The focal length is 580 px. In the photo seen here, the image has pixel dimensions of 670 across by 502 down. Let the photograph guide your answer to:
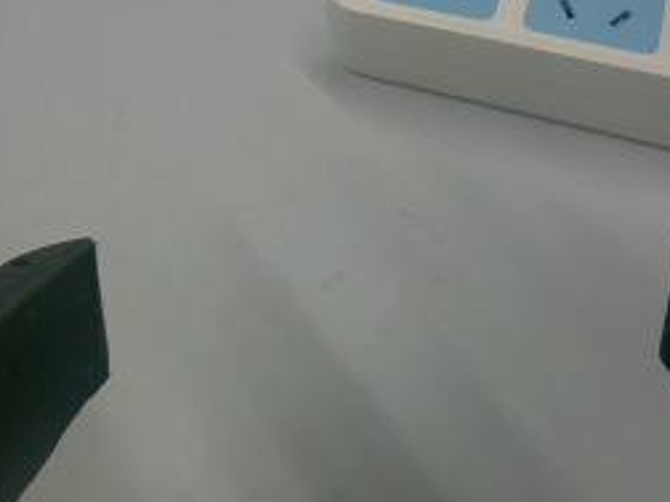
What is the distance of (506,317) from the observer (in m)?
0.147

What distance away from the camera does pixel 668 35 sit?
0.146 meters

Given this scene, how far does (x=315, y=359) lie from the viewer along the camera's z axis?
14.6 centimetres

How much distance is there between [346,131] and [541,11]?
0.207 feet

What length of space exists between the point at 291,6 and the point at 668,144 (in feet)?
0.422

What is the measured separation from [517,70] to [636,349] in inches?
3.09

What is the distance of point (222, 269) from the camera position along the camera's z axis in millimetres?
158

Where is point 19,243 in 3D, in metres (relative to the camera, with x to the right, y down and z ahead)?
(-0.091, -0.002, 0.165)

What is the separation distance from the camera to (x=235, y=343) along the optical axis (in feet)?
0.488

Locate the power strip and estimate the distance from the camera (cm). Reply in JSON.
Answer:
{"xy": [620, 25], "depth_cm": 14.9}

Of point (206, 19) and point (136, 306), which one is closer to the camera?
point (136, 306)

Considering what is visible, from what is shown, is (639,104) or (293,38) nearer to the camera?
(639,104)

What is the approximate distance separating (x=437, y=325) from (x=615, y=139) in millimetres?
78

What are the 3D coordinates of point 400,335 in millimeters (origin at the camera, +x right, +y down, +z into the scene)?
(16, 21, 147)

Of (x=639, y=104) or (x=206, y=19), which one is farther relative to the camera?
(x=206, y=19)

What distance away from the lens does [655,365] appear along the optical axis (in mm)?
139

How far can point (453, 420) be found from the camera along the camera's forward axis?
0.450ft

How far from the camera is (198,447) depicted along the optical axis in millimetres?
139
